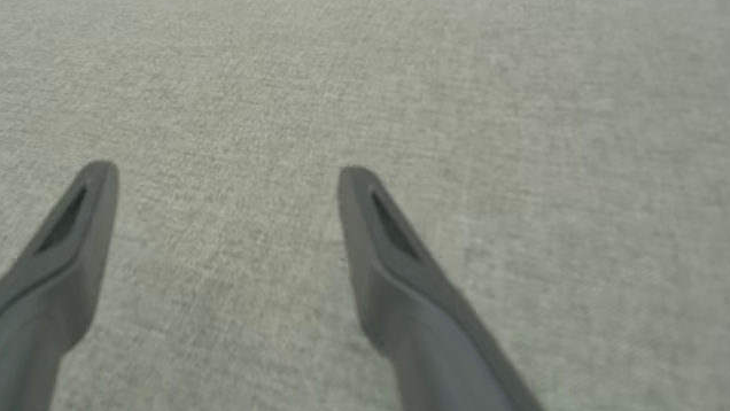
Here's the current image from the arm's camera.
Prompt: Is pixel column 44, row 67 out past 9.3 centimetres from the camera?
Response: Yep

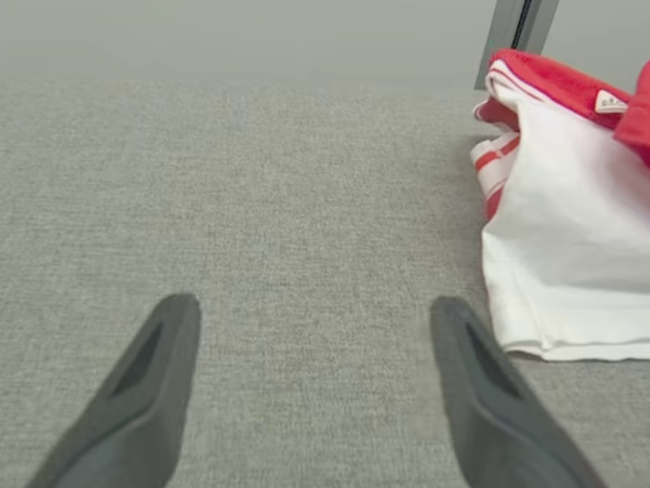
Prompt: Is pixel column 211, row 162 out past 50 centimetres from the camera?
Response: Nope

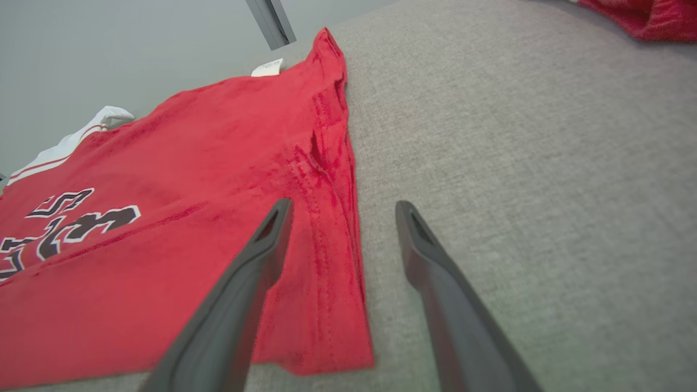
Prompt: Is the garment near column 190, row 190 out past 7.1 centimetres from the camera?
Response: Yep

